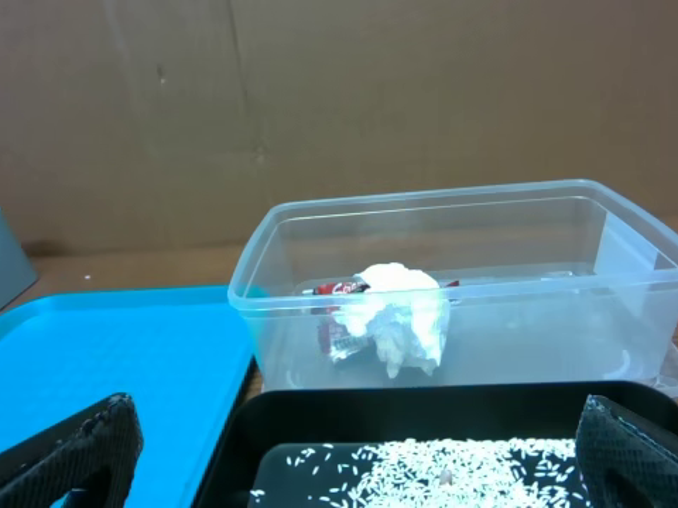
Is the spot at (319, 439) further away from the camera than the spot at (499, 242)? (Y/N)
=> N
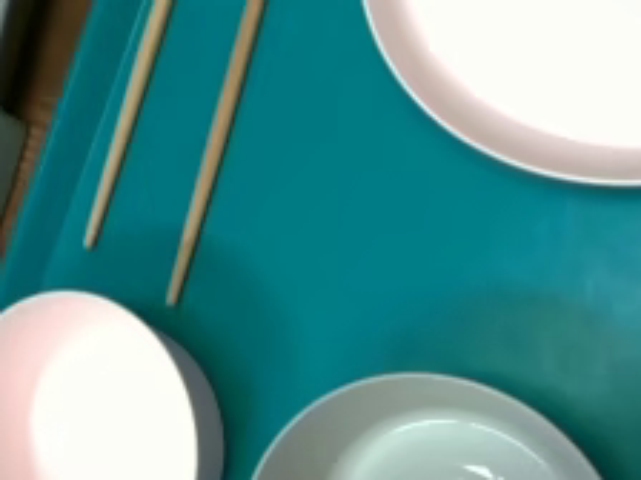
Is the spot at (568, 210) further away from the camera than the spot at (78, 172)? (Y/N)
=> N
